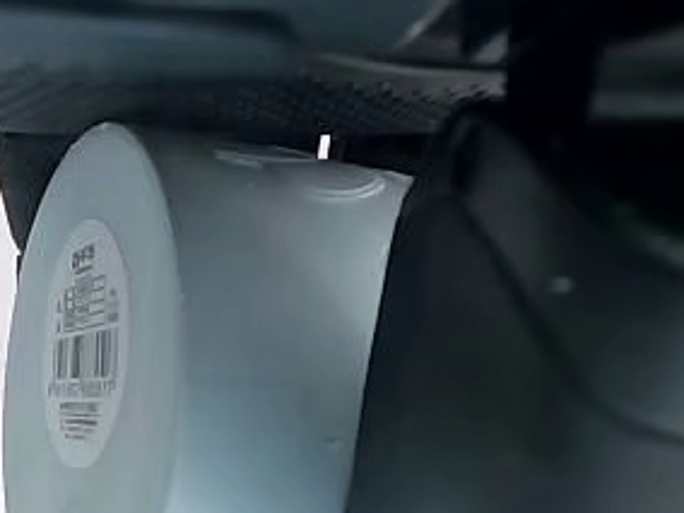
Query: Distance from camera to the cup at (256, 396): does it exceed 3.9 centimeters?
Result: yes
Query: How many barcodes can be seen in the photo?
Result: There is one barcode.
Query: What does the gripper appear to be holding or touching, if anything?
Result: A pale, rounded plastic container
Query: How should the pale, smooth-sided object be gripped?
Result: Gently but firmly around its sides
